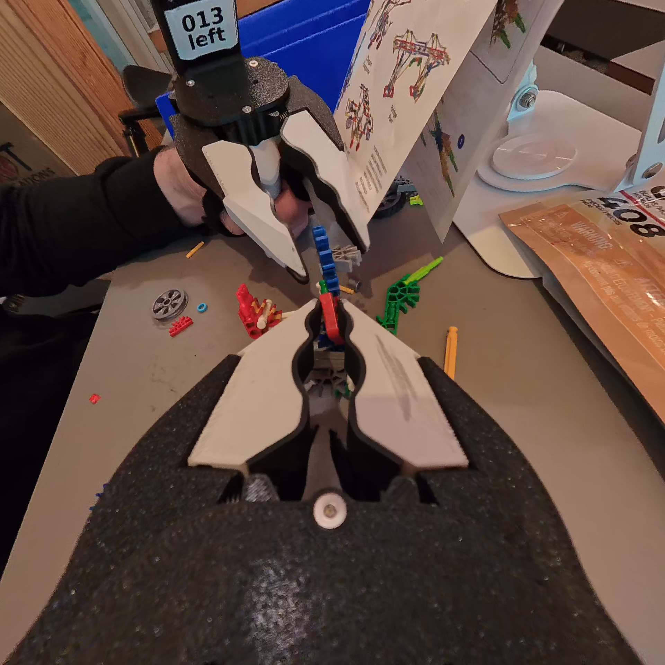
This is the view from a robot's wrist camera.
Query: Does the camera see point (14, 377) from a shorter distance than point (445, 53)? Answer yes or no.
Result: No.
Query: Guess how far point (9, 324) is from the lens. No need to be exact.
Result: 12in.
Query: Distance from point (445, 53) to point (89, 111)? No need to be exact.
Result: 32in.
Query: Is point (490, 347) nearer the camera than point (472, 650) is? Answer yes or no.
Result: No.
